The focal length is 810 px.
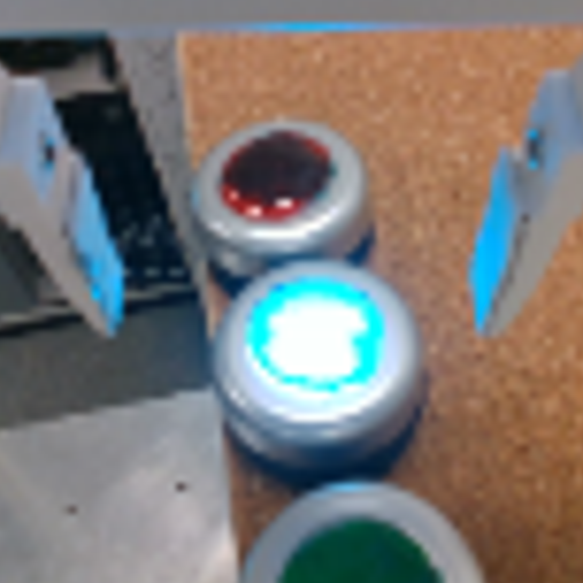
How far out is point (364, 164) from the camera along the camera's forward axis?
12.00 inches

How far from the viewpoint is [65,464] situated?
78.7 centimetres

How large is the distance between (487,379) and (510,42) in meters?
0.19

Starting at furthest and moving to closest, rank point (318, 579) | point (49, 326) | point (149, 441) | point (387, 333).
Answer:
point (49, 326), point (149, 441), point (387, 333), point (318, 579)

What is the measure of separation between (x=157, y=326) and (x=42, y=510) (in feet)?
4.45

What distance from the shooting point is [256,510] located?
265 mm

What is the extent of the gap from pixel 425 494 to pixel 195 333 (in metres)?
1.83

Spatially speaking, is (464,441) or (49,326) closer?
(464,441)

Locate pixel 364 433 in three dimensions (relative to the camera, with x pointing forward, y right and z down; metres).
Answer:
(0.242, 0.022, 0.043)

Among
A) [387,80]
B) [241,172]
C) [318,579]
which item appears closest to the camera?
[318,579]

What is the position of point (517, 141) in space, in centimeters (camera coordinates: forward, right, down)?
(34.9, 9.8, -6.5)

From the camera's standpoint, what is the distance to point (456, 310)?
11.88 inches

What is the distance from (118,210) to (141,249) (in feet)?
0.50

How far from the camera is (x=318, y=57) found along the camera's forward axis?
15.72 inches

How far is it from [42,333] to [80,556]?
148.8 cm

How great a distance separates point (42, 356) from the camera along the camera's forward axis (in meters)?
2.09

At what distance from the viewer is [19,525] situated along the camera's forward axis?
75.6cm

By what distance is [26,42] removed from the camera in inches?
71.53

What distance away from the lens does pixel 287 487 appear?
0.880 ft

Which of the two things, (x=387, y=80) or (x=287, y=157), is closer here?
(x=287, y=157)

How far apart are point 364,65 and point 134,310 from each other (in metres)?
1.81

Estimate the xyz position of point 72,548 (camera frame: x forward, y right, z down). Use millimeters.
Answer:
(736, -195, 231)
